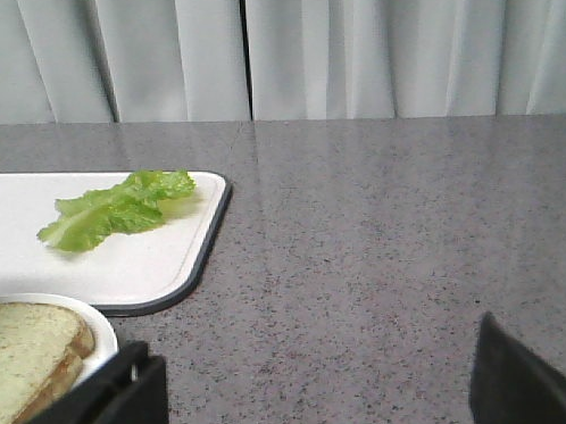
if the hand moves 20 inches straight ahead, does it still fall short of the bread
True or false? False
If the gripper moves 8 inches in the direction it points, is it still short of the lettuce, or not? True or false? True
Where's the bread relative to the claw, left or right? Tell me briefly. Hmm, left.
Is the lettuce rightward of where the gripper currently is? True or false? False
